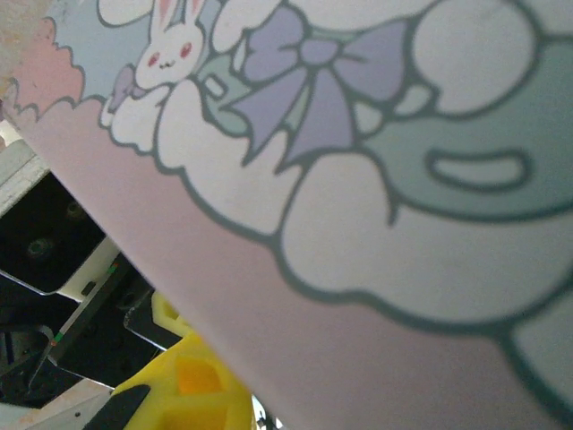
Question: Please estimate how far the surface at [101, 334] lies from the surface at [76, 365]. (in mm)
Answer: 14

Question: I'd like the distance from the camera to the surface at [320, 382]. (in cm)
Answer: 5.1

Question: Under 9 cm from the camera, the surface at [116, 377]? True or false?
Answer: False

